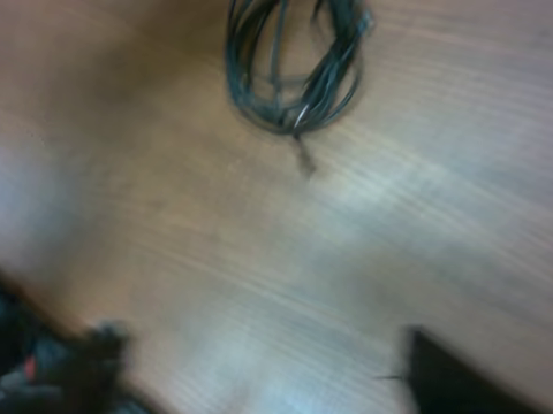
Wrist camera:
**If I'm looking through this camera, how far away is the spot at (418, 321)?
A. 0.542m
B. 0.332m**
B

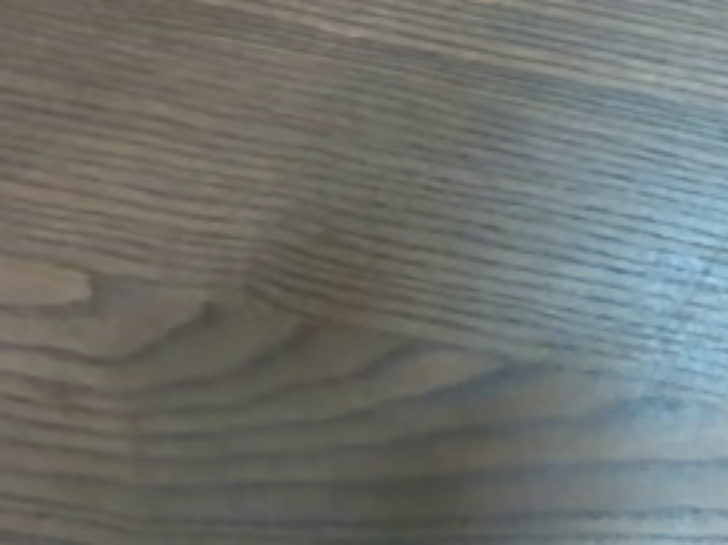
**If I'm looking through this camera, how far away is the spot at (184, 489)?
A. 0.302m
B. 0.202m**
A

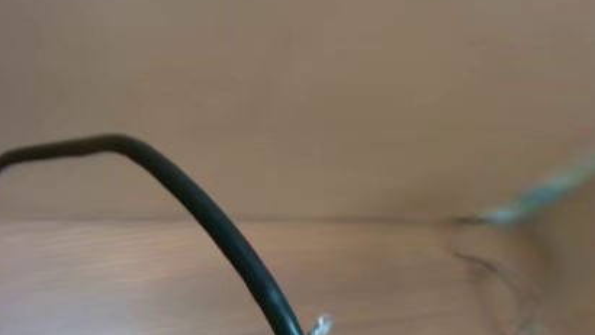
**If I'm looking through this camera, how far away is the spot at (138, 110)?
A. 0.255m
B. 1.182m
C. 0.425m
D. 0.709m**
C

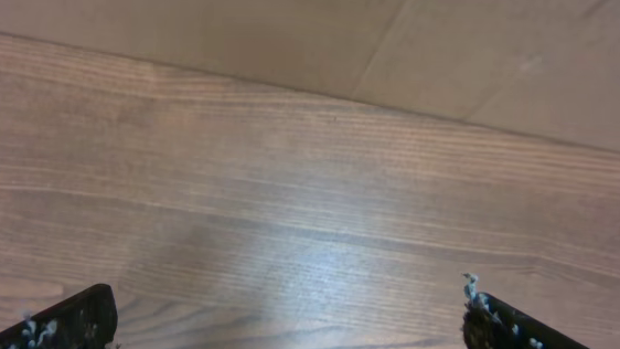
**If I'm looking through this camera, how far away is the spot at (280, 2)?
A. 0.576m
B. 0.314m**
B

